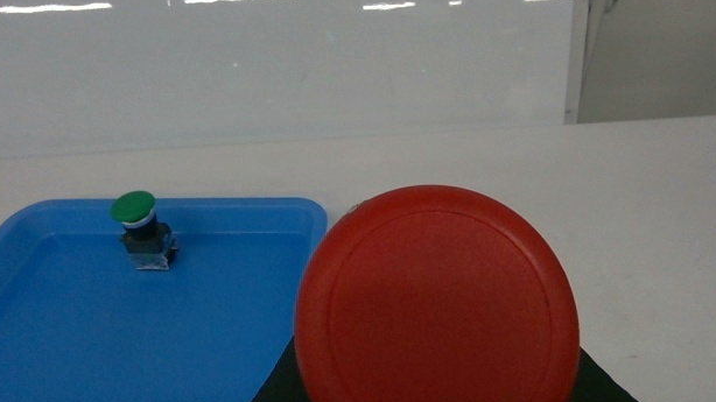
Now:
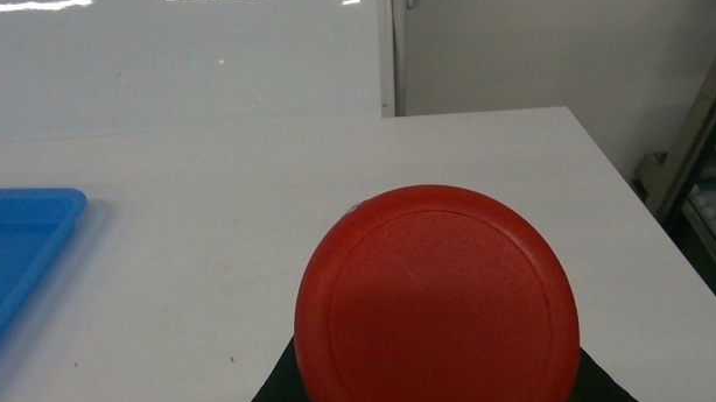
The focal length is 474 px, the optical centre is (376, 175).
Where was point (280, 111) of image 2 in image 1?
[461, 118]
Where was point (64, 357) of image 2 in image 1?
hidden
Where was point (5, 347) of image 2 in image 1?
hidden
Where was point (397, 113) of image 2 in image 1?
[578, 120]
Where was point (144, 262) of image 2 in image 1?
hidden
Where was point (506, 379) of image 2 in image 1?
on the gripper
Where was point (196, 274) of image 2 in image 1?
hidden
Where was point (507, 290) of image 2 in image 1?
on the gripper
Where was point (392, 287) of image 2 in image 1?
on the gripper
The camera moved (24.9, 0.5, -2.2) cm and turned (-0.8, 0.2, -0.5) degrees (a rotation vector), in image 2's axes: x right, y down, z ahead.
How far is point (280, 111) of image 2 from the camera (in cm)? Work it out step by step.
Match in image 1: (461, 118)
Lens distortion: small
Without the rotation = (461, 118) rotated by (0.8, -0.2, 0.5) degrees = (460, 112)
Disparity in x = 460 - 280 = 180 px
Pixels from centre = 460 - 376 = 84 px
Depth = (focal length × move right - pixels from centre × move ahead) / disparity = (474 × 24.9 - 84 × (-2.2)) / 180 = (11802.6 - (-184.8)) / 180 = 11987.4 / 180 = 66.6 cm
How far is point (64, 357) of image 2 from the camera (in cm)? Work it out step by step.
Match in image 1: hidden, so can't triangulate
Estimated depth ≈ 38.5 cm
